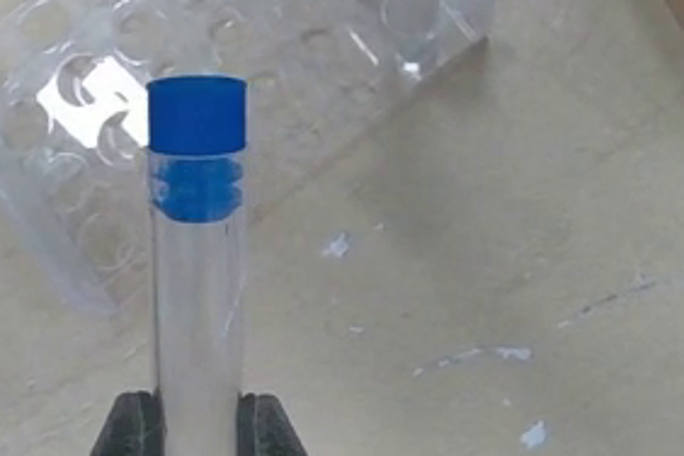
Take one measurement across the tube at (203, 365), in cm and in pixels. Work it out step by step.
Actual size ≈ 1.2 cm
Edges: (156, 365), (241, 365)
Size in pixels = 241 - 156 = 85 px
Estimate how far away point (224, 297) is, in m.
0.14
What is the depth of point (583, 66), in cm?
28.0
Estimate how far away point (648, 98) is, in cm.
27.5
